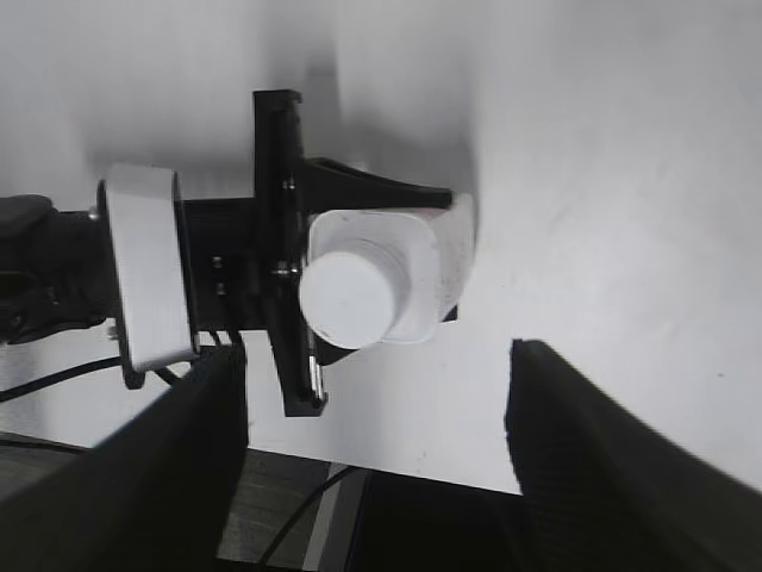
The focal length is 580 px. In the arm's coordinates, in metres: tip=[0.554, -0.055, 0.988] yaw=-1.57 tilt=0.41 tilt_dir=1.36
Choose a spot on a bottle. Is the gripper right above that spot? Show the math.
Bottle: pixel (430, 255)
Where the gripper would land: (527, 188)
Gap right in the picture ≈ -0.022 m
Gap up in the picture ≈ -0.009 m
Picture right, in the arm's axes = (cos(yaw), sin(yaw)) = (cos(-1.57), sin(-1.57)) = (0.001, -1.000)
Picture up, in the arm's axes = (-sin(yaw), cos(yaw)) = (1.000, 0.001)
Move = gap right * picture right + gap up * picture up = -0.022 * (0.001, -1.000) + (-0.009) * (1.000, 0.001) = (-0.009, 0.022) m
New position = tip + move = (0.554, -0.055) + (-0.009, 0.022) = (0.545, -0.033) m
Distance to move = sqrt((-0.009)^2 + 0.022^2) = 0.024 m
Lined up (within 0.02 m)? 0.024 >= 0.02, so no
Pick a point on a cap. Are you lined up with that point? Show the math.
Cap: pixel (348, 296)
Where the gripper would land: (527, 188)
Gap right in the picture ≈ -0.043 m
Gap up in the picture ≈ -0.017 m
Picture right, in the arm's axes = (cos(yaw), sin(yaw)) = (cos(-1.57), sin(-1.57)) = (0.001, -1.000)
Picture up, in the arm's axes = (-sin(yaw), cos(yaw)) = (1.000, 0.001)
Move = gap right * picture right + gap up * picture up = -0.043 * (0.001, -1.000) + (-0.017) * (1.000, 0.001) = (-0.017, 0.043) m
New position = tip + move = (0.554, -0.055) + (-0.017, 0.043) = (0.537, -0.012) m
Distance to move = sqrt((-0.017)^2 + 0.043^2) = 0.046 m
Lined up (within 0.02 m)? 0.046 >= 0.02, so no
